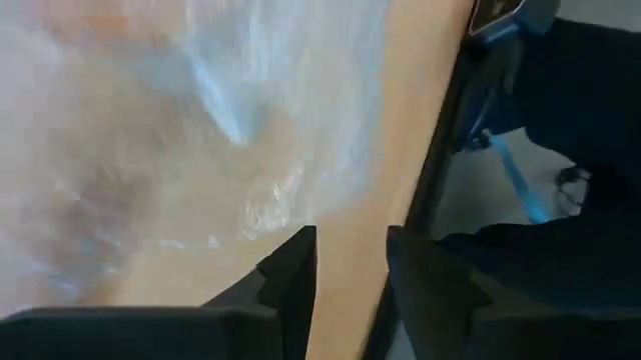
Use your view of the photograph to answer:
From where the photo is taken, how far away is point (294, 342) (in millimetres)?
68

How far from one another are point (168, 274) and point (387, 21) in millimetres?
226

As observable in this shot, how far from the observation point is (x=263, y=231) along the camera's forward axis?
0.690 feet

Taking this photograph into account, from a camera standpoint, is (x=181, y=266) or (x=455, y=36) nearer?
(x=181, y=266)

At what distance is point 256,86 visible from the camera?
208mm

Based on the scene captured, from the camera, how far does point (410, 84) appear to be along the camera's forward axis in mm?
245

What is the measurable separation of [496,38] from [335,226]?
181mm

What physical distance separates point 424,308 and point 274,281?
0.119ft

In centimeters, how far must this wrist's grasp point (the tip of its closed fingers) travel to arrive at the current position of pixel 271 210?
11.2

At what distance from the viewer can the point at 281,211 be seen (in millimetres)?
216

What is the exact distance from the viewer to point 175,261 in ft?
0.623

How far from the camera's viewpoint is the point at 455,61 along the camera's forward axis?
25.6 centimetres

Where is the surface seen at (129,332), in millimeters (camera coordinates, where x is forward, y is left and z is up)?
(35, 21, -16)

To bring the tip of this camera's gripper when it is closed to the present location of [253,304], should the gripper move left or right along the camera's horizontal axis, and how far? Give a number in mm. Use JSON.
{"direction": "left", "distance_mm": 23}

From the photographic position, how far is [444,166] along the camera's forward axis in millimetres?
251

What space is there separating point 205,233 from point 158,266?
0.103ft

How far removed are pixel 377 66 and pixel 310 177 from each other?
0.313ft

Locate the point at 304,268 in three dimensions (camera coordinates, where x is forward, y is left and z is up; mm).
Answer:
(77, 4, -20)

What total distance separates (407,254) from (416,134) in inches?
6.98

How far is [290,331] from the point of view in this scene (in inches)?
2.50

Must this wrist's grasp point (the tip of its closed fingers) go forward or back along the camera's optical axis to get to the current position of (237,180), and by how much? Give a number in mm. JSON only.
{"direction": "forward", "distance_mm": 95}

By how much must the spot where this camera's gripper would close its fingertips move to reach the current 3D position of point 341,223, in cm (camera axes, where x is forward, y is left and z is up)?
(12.0, -0.2, -0.9)

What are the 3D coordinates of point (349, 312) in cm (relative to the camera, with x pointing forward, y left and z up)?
(23.0, -1.8, -9.2)
